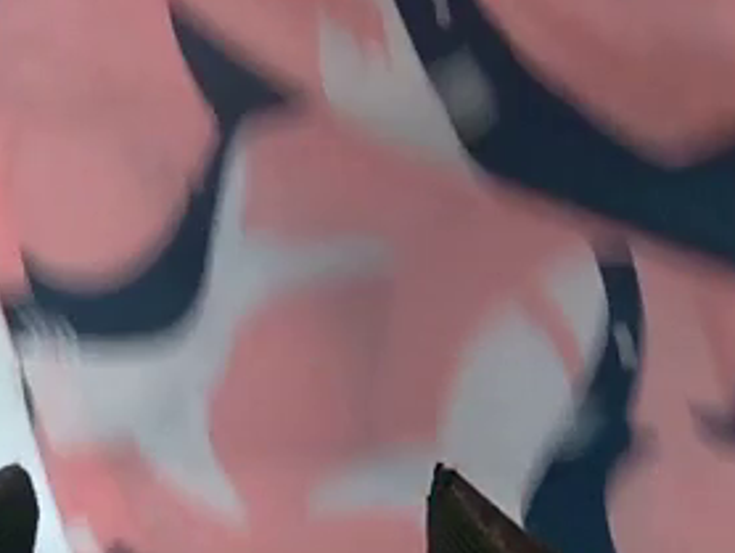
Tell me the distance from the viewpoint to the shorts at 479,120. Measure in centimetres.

24.2 cm

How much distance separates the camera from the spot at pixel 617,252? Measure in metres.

0.251 m

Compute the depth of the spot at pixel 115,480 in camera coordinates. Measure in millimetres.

263 mm

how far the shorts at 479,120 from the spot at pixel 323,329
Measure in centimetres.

6.1 cm

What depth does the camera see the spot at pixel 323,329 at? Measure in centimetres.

25.5 cm

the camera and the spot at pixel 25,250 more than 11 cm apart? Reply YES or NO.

YES

